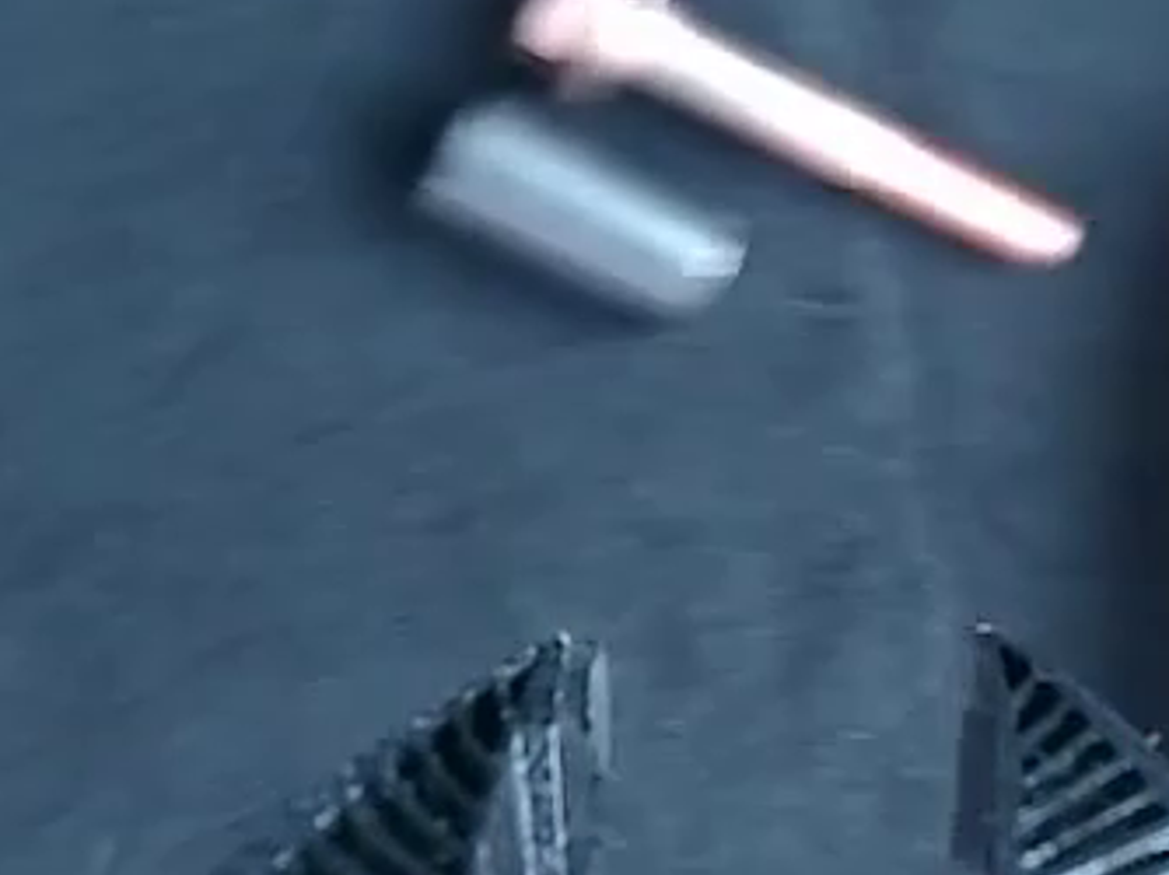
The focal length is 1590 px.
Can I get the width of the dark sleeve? The width of the dark sleeve is 1.8 centimeters.
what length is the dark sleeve Taking its longest dimension, the dark sleeve measures about 4.0 centimeters.
